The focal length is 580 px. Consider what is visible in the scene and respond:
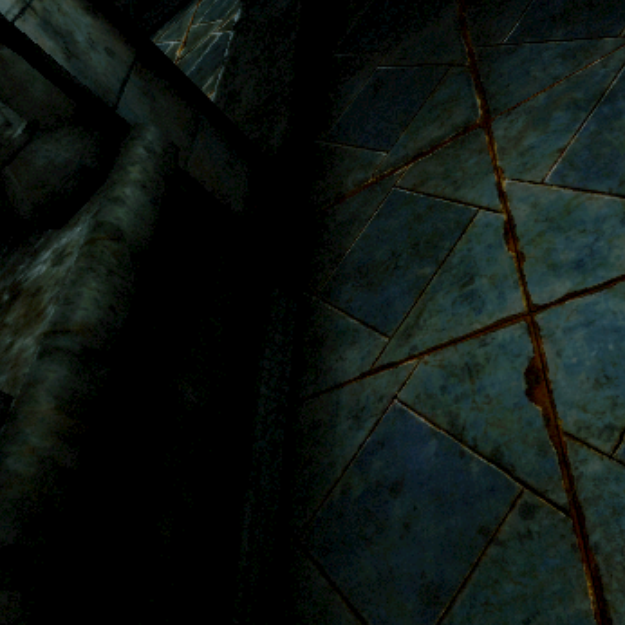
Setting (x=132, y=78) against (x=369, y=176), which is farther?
(x=369, y=176)

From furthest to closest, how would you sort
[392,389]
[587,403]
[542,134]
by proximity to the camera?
[542,134]
[392,389]
[587,403]

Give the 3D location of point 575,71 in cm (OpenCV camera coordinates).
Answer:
(99, -90, 206)

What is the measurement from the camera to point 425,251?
2.05 metres

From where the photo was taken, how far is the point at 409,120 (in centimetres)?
252

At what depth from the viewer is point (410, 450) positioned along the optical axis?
1.65 metres

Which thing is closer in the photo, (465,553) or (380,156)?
(465,553)

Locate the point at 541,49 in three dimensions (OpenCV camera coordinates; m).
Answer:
(0.94, -1.07, 2.26)

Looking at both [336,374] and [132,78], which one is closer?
[336,374]

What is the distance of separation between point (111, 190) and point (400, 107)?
1.43 metres

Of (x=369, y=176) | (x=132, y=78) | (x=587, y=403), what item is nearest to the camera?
(x=587, y=403)

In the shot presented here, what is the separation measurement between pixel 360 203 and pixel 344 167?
0.94 feet

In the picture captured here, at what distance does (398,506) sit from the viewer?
1586 millimetres

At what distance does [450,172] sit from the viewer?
2.19 metres

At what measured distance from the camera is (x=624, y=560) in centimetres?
115

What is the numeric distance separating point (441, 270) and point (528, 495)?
840 mm

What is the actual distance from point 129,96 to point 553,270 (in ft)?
5.37

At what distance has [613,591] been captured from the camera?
1.14 m

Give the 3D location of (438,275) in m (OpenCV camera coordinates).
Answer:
(0.44, -0.13, 1.95)

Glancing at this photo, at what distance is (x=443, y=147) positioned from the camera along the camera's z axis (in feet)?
7.56

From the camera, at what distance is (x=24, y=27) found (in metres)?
1.93

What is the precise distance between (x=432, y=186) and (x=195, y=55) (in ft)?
14.4

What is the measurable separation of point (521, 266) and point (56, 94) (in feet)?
5.09
